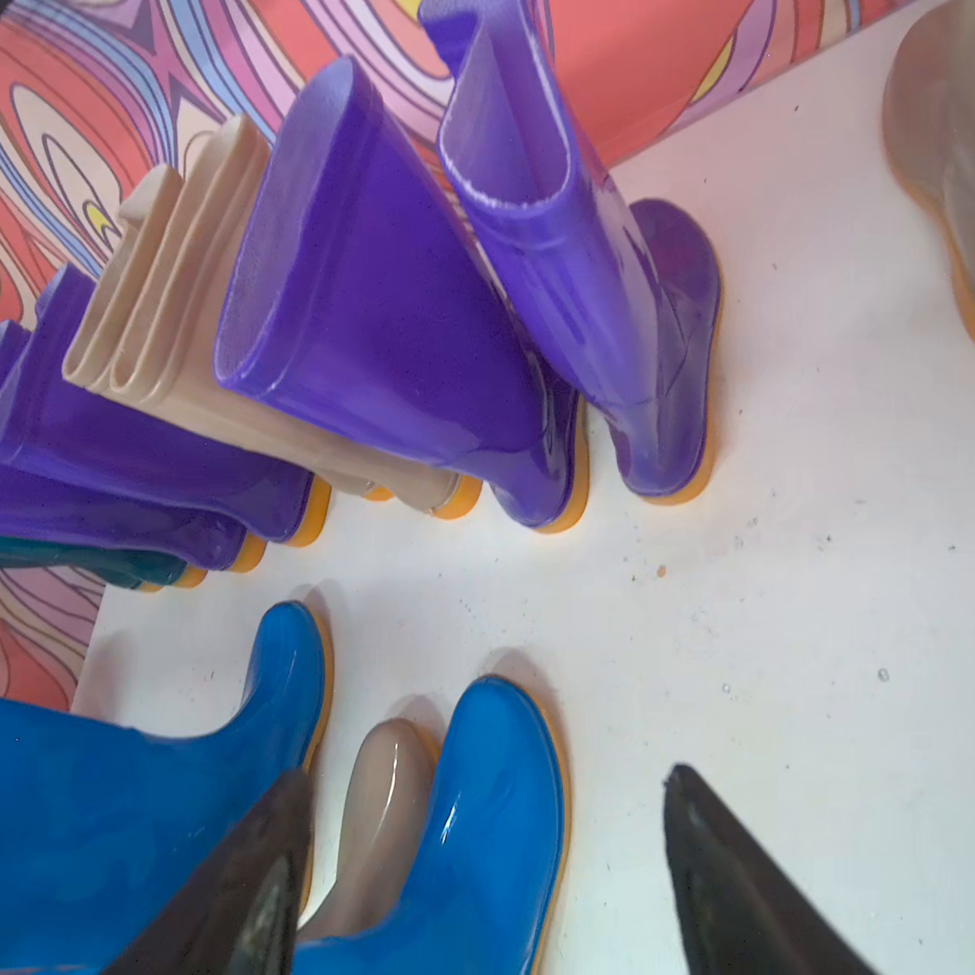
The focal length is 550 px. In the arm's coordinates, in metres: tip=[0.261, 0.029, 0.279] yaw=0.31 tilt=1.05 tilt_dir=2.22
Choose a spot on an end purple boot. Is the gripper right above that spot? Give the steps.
End purple boot: at (53, 431)
Going straight down, the gripper lands at: (737, 804)
Error right in the picture ≈ -0.374 m
Error up in the picture ≈ 0.210 m
Picture right, in the arm's axes = (cos(yaw), sin(yaw)) = (cos(0.31), sin(0.31)) = (0.952, 0.305)
Picture up, in the arm's axes = (-sin(yaw), cos(yaw)) = (-0.305, 0.952)
Move = error right * picture right + error up * picture up = -0.374 * (0.952, 0.305) + 0.210 * (-0.305, 0.952) = (-0.420, 0.086) m
New position = tip + move = (0.261, 0.029) + (-0.420, 0.086) = (-0.159, 0.115) m
Distance to move = sqrt((-0.420)^2 + 0.086^2) = 0.429 m
Lined up (within 0.02 m)? 0.429 >= 0.02, so no
